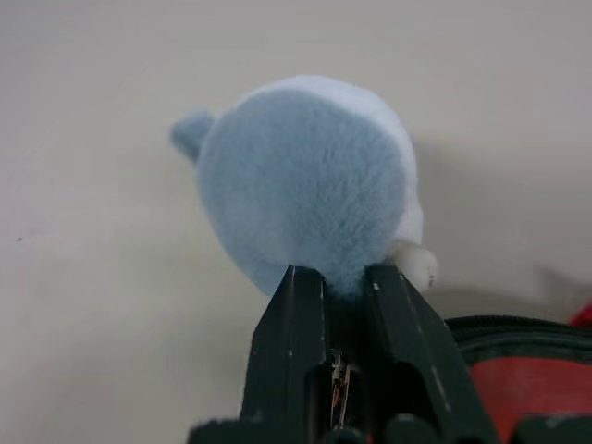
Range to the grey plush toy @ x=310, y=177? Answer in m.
0.08
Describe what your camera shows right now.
A soft, fuzzy blue and white toy is at the tips of dark gripper fingers above a pale surface, with a red and black item at the lower right.
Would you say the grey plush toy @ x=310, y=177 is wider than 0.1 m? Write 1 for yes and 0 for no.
0
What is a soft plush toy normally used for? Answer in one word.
Play
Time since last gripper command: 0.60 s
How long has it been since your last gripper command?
0.60 s
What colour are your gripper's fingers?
Your gripper's fingers are black.
